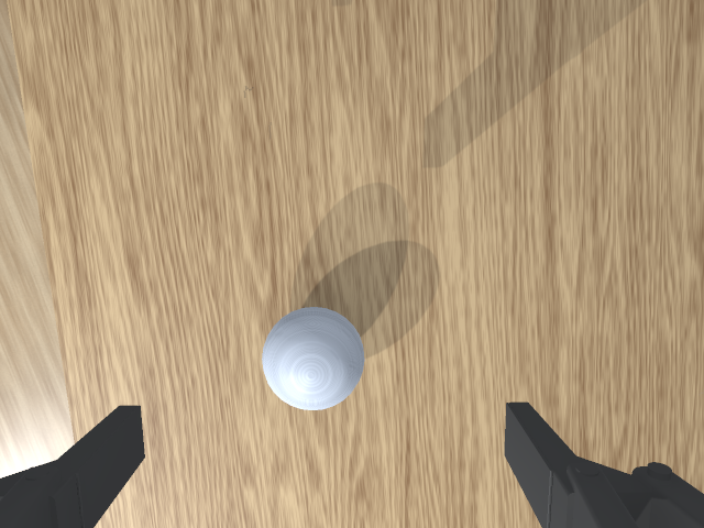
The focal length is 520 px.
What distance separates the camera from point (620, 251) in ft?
0.786

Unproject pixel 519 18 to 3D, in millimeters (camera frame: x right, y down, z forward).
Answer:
(72, -105, 224)

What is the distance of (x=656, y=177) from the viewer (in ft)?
0.772

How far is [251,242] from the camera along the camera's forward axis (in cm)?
23.5

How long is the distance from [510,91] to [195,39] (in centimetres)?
13.7

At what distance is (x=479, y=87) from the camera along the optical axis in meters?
0.228

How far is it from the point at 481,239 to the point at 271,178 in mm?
98

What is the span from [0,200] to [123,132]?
6.3 cm

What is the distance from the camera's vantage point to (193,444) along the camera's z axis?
0.248 metres

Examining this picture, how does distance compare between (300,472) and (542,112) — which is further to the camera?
(300,472)

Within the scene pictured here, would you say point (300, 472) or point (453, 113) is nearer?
point (453, 113)

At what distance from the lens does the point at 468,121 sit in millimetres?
230

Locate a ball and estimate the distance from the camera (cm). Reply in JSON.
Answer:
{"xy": [312, 359], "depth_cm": 20.0}

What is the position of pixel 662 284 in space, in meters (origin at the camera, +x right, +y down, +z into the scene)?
(0.144, 0.009, 0.242)

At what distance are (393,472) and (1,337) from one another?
192 millimetres

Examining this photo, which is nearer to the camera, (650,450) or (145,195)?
(145,195)

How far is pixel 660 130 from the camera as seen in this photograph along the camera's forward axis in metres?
0.232

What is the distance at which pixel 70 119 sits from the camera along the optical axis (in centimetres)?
22.5
